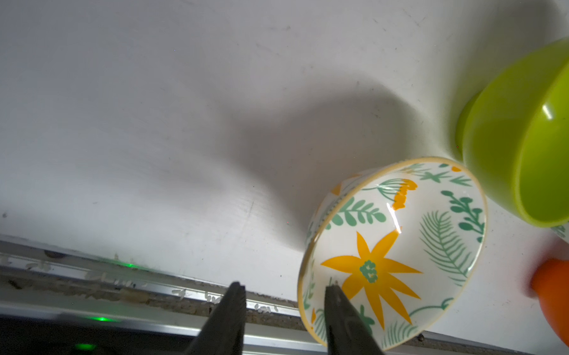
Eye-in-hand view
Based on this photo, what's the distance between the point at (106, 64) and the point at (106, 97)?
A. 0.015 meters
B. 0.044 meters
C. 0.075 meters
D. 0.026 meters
A. 0.015 meters
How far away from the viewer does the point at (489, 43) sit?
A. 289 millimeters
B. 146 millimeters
B. 146 millimeters
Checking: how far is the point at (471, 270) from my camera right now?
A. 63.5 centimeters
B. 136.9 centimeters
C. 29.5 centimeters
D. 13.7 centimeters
D. 13.7 centimeters
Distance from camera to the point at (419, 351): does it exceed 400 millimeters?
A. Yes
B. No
B. No
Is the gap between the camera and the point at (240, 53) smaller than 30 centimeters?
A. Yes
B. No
A. Yes
